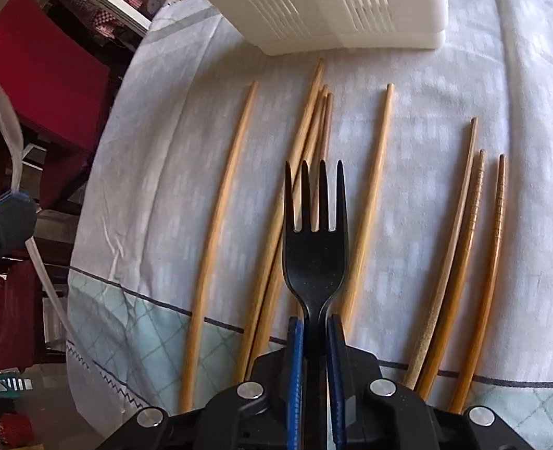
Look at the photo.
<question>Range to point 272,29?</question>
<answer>Depth: 183mm.</answer>
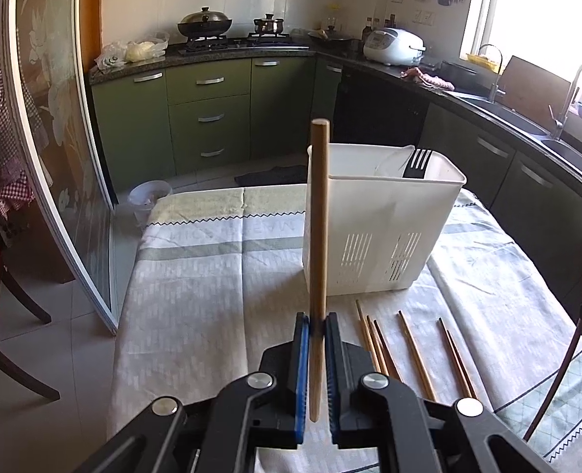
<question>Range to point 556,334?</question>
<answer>Depth: 283mm.</answer>
